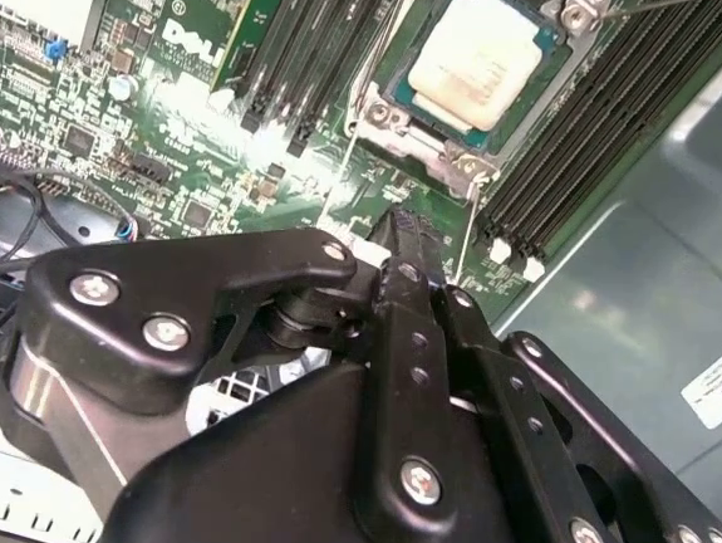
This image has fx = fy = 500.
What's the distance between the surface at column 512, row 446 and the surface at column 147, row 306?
2.3 inches
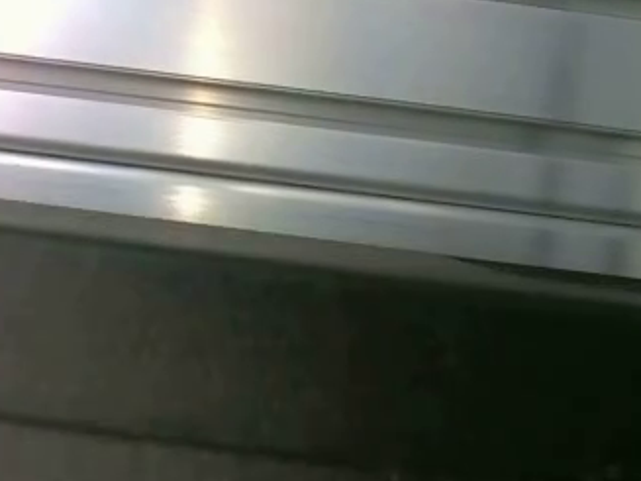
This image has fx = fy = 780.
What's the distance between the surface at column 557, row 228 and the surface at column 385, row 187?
2.0 inches
